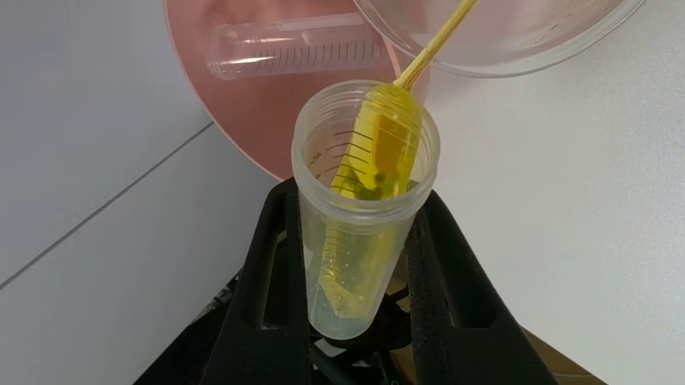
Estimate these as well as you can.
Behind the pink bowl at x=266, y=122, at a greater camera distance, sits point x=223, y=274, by 422 mm.
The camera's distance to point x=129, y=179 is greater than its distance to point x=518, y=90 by 143 mm.
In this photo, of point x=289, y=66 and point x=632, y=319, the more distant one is point x=632, y=319.
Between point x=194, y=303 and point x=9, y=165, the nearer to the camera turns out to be point x=9, y=165.
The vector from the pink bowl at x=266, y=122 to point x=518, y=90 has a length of 149 mm.
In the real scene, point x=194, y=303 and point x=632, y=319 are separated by 566 mm, point to point.
